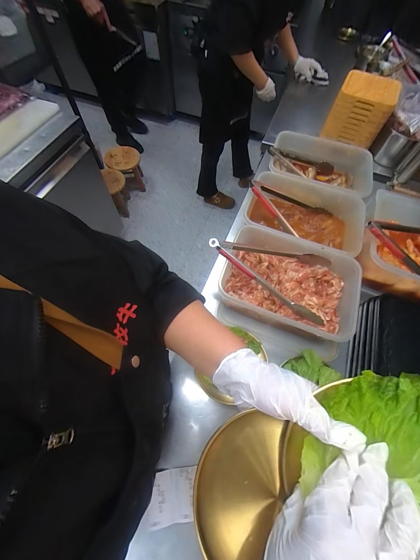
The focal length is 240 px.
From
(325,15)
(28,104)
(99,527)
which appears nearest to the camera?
(99,527)

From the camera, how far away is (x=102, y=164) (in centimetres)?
165.2

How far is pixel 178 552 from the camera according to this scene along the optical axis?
40.6 cm

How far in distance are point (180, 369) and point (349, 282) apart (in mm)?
455

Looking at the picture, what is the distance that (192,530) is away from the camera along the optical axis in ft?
1.36

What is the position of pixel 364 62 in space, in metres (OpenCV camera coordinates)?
(0.678, -0.955, 1.048)

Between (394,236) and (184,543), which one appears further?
(394,236)

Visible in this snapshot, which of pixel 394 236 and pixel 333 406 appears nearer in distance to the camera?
pixel 333 406

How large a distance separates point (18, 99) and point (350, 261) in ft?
4.38

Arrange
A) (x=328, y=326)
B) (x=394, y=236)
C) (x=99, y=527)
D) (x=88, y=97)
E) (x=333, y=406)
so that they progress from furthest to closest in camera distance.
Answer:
1. (x=88, y=97)
2. (x=394, y=236)
3. (x=328, y=326)
4. (x=333, y=406)
5. (x=99, y=527)

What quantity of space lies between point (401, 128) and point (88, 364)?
3.535 ft

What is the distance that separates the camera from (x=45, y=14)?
1.63m

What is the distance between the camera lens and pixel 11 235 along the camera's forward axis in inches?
7.22

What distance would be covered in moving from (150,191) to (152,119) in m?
0.80

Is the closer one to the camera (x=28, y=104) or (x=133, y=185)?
(x=28, y=104)

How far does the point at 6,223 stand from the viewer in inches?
7.16

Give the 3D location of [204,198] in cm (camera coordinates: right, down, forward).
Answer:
(-3.9, -62.0, 180.6)

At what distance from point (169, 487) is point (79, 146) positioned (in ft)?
4.26

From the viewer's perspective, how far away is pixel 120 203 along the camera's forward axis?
175.2cm

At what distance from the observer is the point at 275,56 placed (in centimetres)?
143.8

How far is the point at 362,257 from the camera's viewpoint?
629 mm

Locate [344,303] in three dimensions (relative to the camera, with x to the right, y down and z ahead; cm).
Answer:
(32.5, 5.6, 57.6)

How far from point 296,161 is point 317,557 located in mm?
885
